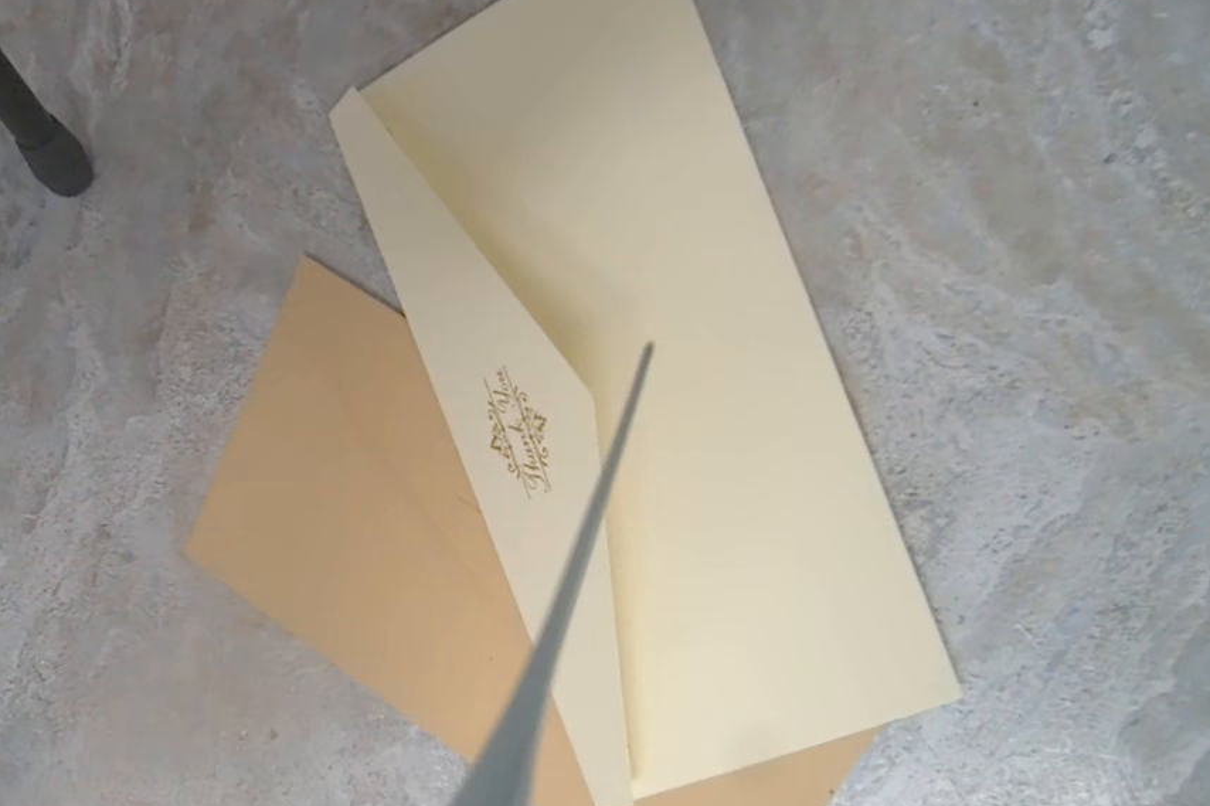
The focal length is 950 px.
A grasp on the cream envelope near (553, 167) requires a jaw opening of about 4.4 inches.
The longest measurement of the cream envelope near (553, 167) is around 8.8 inches.
The cream envelope near (553, 167) lies at roughly 11.1 inches from the camera.
